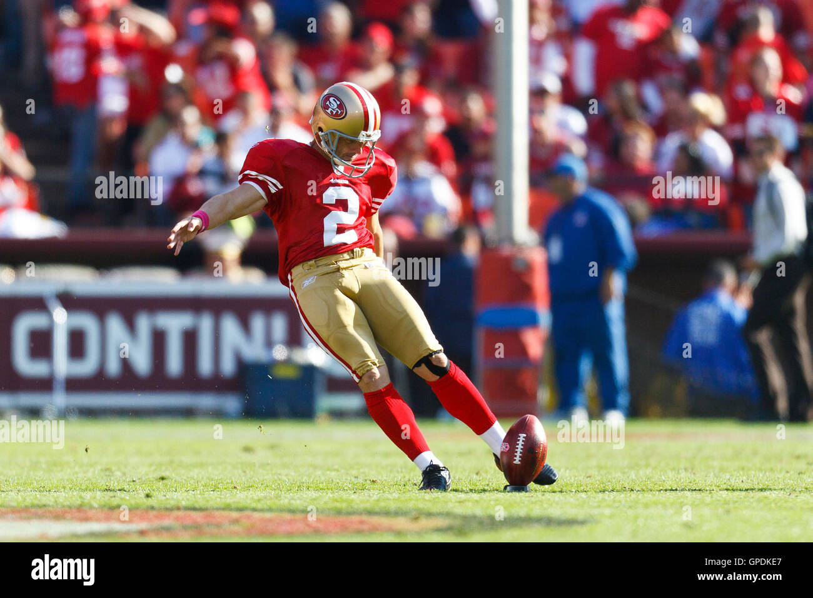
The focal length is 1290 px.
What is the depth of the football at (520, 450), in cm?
632.0
